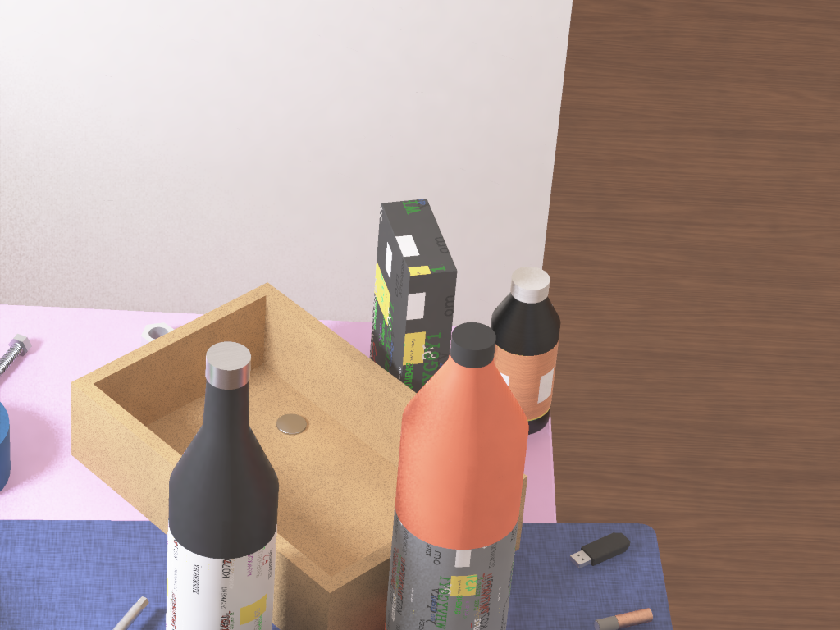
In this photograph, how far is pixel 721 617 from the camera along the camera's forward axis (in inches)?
135.80

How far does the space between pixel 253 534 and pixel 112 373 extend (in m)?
0.312

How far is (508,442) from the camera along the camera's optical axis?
7.028 feet

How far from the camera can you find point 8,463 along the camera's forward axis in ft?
7.972

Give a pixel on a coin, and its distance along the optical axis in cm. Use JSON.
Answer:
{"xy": [291, 424], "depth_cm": 250.2}

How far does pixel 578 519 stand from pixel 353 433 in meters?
1.091

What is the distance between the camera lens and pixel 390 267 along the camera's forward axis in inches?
96.69

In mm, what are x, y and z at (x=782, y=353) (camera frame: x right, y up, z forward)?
(440, -46, 3815)

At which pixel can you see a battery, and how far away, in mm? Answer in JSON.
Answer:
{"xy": [624, 620], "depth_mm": 2347}

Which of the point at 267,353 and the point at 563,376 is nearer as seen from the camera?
the point at 267,353

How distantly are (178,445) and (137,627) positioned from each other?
7.98 inches

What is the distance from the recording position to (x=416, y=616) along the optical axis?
7.325 feet

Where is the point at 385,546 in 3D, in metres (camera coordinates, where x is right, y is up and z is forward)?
(-0.025, -0.170, 2.296)

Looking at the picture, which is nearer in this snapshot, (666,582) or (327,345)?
(327,345)

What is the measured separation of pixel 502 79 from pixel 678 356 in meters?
1.162

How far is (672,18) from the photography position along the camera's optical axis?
14.359 ft

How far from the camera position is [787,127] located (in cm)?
418.8

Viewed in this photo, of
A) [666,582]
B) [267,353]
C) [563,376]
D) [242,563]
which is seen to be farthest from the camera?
[563,376]

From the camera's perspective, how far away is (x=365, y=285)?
9.282 feet
